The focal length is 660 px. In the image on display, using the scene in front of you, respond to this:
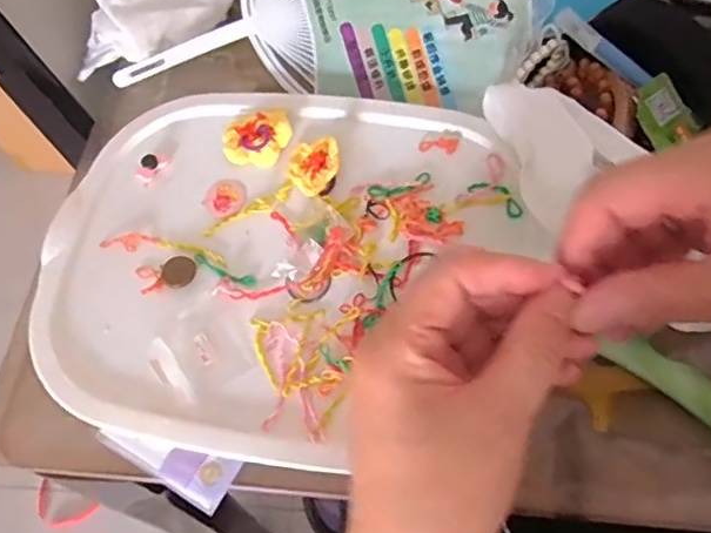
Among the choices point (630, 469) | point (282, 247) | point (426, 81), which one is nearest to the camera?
point (630, 469)

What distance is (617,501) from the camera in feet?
1.197

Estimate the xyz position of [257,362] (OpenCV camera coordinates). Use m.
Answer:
(-0.057, 0.056, 0.392)

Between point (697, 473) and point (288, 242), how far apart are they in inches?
10.72

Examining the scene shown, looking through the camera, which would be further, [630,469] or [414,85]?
[414,85]

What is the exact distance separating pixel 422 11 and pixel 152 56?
0.209m

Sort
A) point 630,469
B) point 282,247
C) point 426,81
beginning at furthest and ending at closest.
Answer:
point 426,81
point 282,247
point 630,469

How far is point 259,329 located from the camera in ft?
1.311

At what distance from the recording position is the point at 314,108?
18.05 inches

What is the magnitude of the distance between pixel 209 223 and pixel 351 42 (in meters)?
0.167

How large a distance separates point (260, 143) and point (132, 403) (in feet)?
0.599

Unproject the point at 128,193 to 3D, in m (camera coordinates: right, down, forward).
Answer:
(-0.153, -0.050, 0.452)

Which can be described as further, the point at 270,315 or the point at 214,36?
the point at 214,36

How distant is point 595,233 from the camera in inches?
9.49

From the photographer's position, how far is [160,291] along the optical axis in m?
0.412

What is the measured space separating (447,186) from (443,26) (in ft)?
0.400

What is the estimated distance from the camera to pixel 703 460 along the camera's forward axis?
36.6 cm

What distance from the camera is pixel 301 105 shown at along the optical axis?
462 mm

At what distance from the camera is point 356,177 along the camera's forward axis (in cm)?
43.8

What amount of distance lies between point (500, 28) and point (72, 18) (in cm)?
36.5

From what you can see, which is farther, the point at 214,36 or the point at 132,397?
the point at 214,36

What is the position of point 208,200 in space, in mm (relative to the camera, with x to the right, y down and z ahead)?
(-98, -45, 445)

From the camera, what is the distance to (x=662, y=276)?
23.0 centimetres
